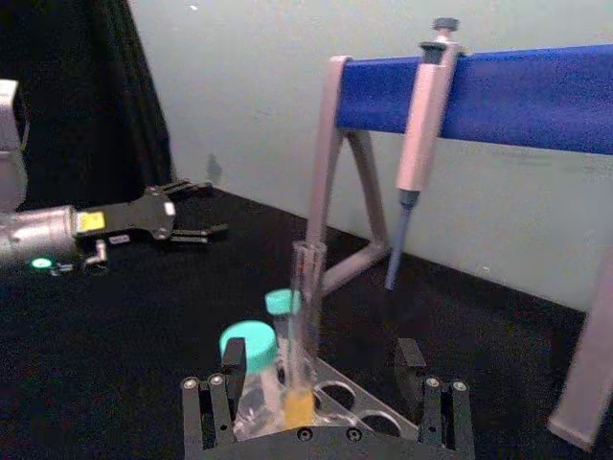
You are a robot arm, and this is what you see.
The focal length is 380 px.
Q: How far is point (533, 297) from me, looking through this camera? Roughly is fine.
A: 43 centimetres
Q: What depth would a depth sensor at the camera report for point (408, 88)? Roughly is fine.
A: 34 centimetres
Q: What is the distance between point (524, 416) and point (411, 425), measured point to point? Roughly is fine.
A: 14 centimetres
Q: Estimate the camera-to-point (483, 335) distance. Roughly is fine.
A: 39 centimetres
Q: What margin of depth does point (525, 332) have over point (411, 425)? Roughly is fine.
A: 16 centimetres
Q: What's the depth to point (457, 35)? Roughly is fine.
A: 40 centimetres
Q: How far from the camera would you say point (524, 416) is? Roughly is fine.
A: 30 centimetres
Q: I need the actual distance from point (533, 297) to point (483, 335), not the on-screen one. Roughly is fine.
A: 10 centimetres
